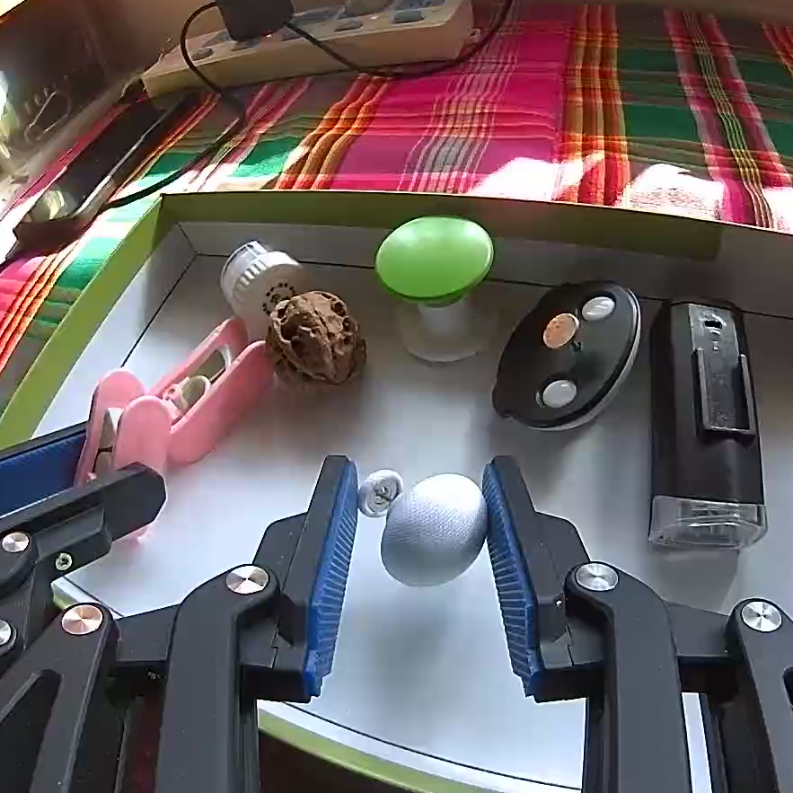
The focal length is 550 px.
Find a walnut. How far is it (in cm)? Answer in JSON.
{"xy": [315, 342], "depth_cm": 14.9}
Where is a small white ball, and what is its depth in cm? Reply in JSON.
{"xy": [435, 528], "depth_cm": 10.2}
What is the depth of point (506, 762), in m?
0.095
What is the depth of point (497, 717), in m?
0.102
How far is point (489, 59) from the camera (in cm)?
30.0
